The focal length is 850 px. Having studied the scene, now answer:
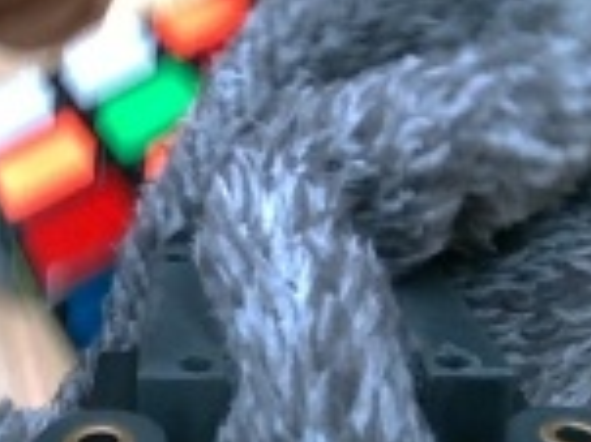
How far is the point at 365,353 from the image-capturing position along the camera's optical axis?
72mm

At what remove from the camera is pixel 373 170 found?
8.1 cm

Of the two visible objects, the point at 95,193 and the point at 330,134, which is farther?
the point at 95,193

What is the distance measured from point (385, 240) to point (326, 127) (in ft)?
0.04

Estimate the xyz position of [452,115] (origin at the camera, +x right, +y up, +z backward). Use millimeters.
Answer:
(14, 10, -81)

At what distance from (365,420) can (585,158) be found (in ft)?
0.11

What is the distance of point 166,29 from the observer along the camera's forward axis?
140 millimetres

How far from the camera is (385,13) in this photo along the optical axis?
0.284ft

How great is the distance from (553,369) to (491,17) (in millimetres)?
40

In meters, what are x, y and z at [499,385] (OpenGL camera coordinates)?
(0.017, -0.014, -0.075)

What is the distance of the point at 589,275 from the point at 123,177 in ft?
0.21

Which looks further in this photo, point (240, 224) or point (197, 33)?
point (197, 33)

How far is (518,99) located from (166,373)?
0.04m

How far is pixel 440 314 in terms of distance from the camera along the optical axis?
0.08 meters

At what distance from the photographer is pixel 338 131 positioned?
8.2cm

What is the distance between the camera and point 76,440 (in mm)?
67

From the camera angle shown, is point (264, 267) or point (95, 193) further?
point (95, 193)

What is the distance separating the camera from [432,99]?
81 mm

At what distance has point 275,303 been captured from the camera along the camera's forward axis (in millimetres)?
75

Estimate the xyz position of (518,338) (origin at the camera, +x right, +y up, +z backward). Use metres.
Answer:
(0.025, -0.013, -0.097)

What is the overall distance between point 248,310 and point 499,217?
0.03 m
